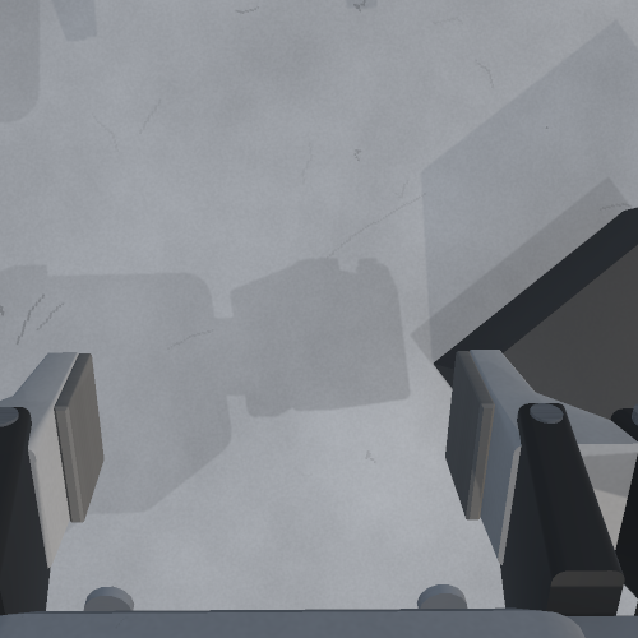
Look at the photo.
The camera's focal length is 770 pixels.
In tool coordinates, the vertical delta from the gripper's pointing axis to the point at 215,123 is 3.2 centimeters up.
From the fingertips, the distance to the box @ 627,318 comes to 9.3 centimeters.
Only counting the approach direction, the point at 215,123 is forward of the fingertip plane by 8.8 centimeters.
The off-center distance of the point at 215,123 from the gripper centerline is 1.6 centimeters to the left.
